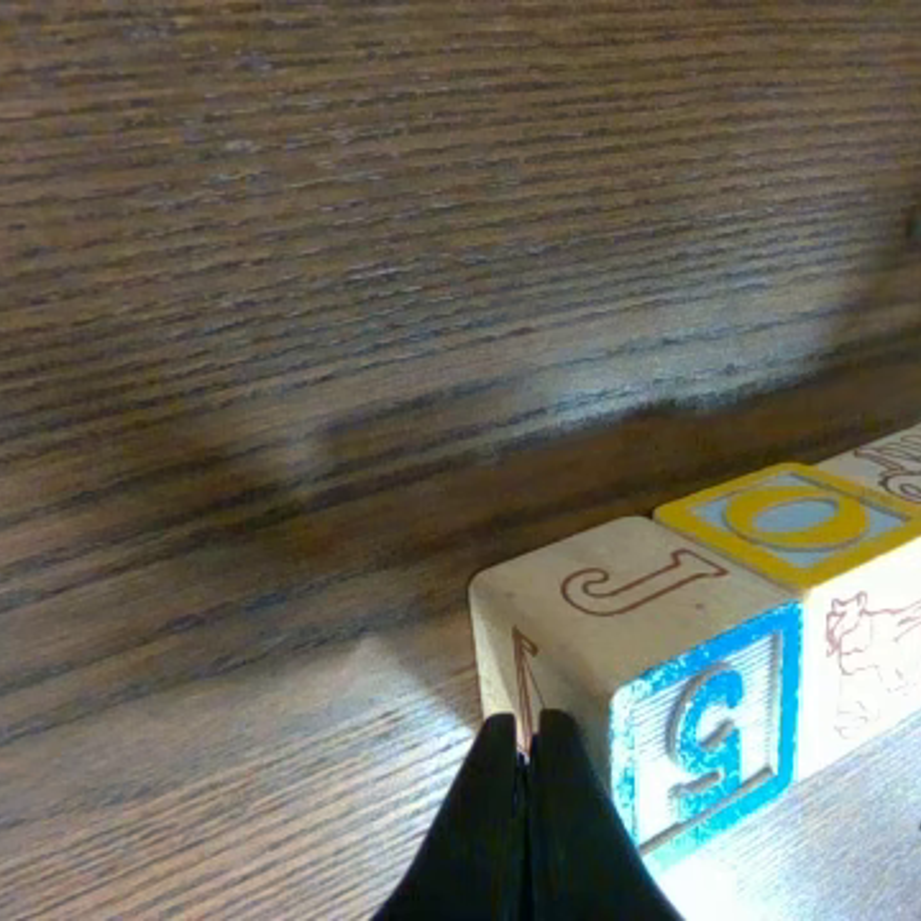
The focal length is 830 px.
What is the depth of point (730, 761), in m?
0.098
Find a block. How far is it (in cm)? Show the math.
Location: (848, 546)
Opposite edges: (772, 468), (909, 711)
Apparent span = sqrt((909 - 772)^2 + (711 - 468)^2) = 279 px
True span: about 3.9 cm
Distance = focal length * true span / apparent span = 830 * 3.9 / 279 = 11.6 cm
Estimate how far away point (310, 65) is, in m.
0.083
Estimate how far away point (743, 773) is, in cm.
10.0
